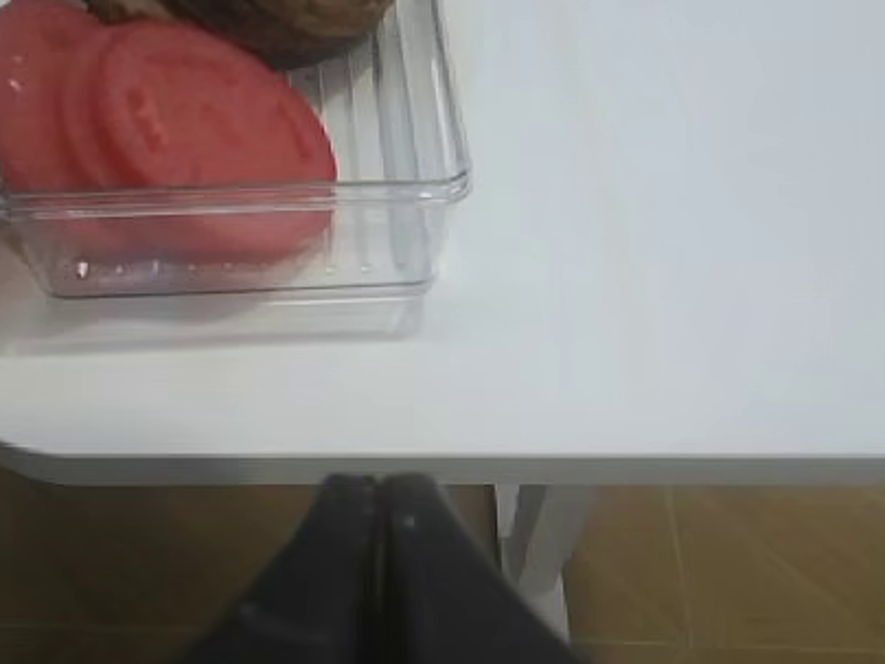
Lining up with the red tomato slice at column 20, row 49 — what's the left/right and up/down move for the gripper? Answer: Left: 10 cm / up: 4 cm.
